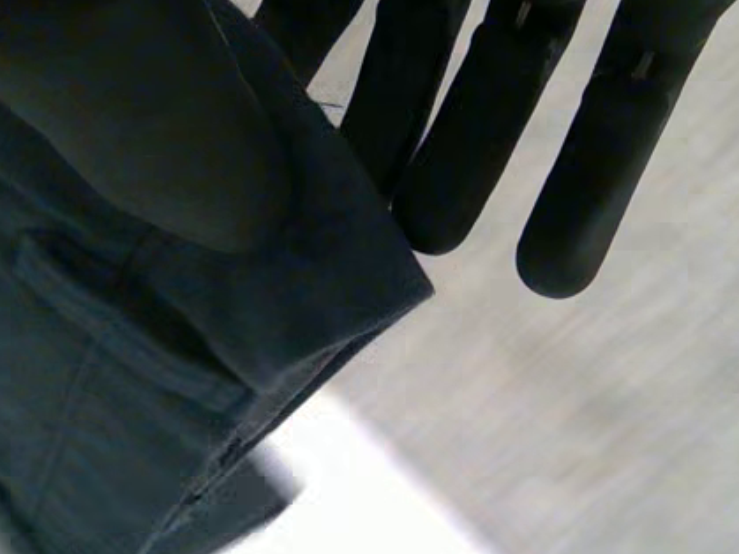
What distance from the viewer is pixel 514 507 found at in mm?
586

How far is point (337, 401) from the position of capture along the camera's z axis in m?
0.58

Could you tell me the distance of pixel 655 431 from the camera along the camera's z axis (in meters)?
0.55

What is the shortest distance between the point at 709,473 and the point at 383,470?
249mm

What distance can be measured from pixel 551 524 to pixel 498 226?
0.25 m

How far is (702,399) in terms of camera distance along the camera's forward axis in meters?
0.54

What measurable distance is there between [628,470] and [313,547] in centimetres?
28.5

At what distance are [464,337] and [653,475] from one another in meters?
0.18

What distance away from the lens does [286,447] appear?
466mm

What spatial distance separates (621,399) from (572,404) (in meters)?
0.04

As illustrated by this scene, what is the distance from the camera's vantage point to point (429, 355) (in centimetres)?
60.4

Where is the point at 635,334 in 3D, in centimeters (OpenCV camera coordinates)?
(20.8, 4.5, 55.1)

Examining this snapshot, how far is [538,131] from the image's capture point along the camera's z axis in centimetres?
56.7

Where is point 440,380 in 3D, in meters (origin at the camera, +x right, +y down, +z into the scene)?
(0.060, 0.089, 0.602)

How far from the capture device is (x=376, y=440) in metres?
0.58

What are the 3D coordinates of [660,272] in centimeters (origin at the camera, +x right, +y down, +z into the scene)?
(22.4, -0.4, 54.4)

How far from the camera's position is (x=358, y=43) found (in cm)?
60.9
